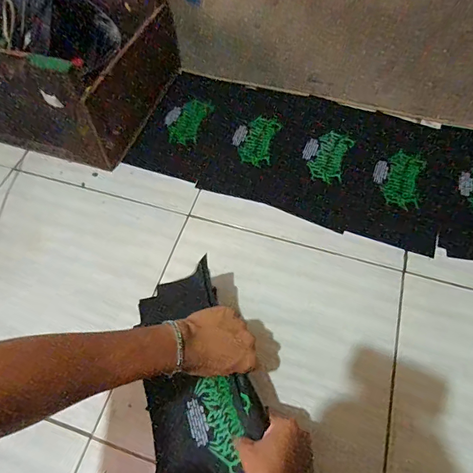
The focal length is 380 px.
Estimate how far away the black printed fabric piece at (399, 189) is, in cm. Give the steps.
Opposite edges: (389, 115), (389, 245)
Actual span ~ 26.1 cm
Apparent span = 245 - 115 = 130 px
Depth = focal length * actual span / apparent span = 380 * 26.1 / 130 = 76.3 cm
